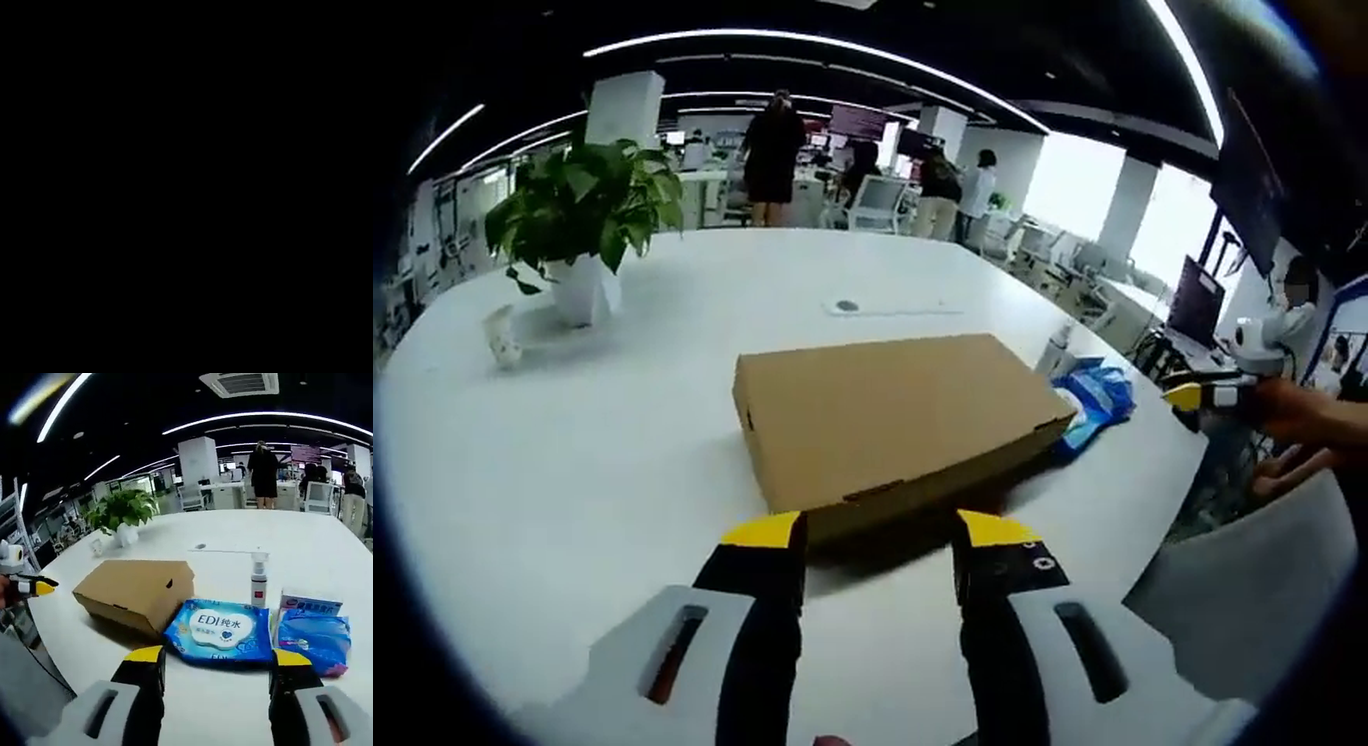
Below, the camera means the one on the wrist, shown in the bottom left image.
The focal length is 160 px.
Q1. Between the point at <106, 460> and the blue wipes pack at <221, 629>, which is nearer the lens?
A1. the blue wipes pack at <221, 629>

Q2. what's the real distance the point at <293, 441> to the point at <163, 498>
No need to be exact.
A2. around 5.1 metres

Q3. Tell me how far it is between the point at <217, 591> and the point at <98, 593>. No need to be exact.
A3. around 0.3 metres

Q4. How far does the point at <163, 498> lie from the point of view of this shot? No need to be exact.
A4. around 4.9 metres

Q5. what depth is the point at <98, 593> at
No need to be exact.
A5. around 0.3 metres

